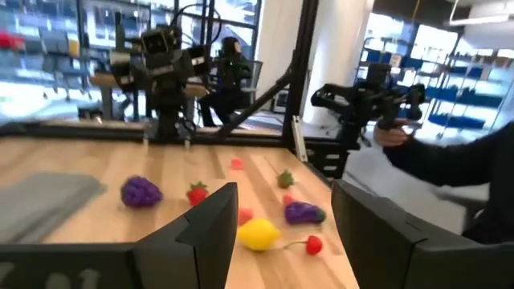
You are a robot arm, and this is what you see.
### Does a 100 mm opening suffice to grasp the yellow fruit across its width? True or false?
true

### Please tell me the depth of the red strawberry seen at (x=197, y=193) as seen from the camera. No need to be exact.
approx. 448 mm

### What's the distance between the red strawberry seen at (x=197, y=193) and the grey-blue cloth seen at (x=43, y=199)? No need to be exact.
approx. 222 mm

